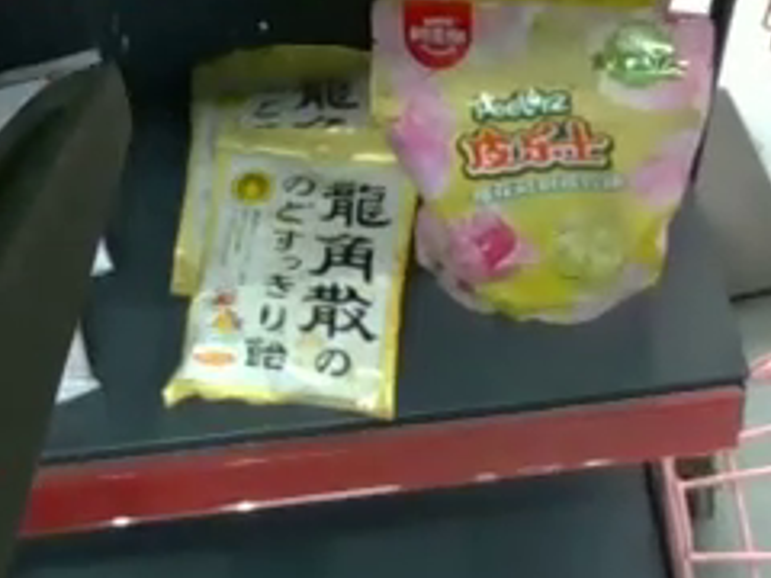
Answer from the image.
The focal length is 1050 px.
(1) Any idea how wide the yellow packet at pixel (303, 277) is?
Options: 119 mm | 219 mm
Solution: 119 mm
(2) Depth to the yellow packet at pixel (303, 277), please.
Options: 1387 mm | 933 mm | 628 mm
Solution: 628 mm
